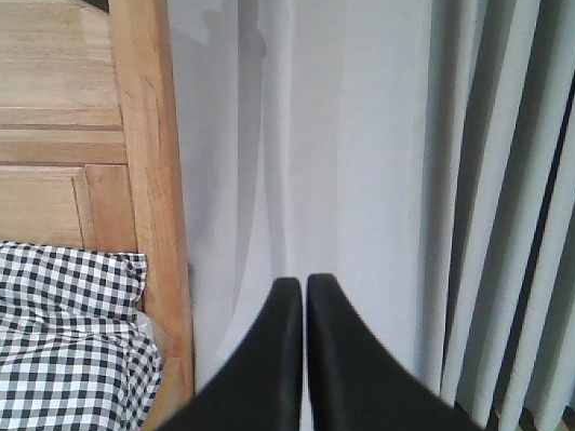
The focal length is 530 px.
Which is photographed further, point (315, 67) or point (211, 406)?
point (315, 67)

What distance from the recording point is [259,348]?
8.8 centimetres

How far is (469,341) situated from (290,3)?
32.15 inches

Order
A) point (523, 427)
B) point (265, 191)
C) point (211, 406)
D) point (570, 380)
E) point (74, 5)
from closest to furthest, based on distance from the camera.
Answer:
point (211, 406)
point (74, 5)
point (265, 191)
point (570, 380)
point (523, 427)

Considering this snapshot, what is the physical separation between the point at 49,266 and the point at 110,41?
34.2 cm

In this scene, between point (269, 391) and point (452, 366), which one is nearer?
point (269, 391)

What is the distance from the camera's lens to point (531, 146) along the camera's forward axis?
3.134ft

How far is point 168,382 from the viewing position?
864 millimetres

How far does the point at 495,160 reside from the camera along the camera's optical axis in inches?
37.32

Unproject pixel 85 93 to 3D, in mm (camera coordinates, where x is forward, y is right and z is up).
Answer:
(744, -279, 170)

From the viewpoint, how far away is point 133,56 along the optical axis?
708 millimetres

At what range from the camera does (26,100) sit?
0.753 meters

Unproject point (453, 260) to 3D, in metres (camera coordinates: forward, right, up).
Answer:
(1.058, 0.326, -0.089)

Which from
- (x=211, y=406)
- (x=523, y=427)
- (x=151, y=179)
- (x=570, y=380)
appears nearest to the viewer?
(x=211, y=406)

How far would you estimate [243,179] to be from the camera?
917 millimetres

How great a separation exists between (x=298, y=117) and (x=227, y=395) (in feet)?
2.518

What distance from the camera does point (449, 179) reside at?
37.69 inches

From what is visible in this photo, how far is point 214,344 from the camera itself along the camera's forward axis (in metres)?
0.986

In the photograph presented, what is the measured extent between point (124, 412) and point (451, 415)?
70.6 cm

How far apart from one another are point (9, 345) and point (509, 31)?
2.831 ft

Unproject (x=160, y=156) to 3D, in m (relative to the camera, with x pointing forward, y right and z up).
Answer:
(0.766, -0.181, 0.085)

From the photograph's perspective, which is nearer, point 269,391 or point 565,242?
point 269,391

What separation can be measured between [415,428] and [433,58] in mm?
875
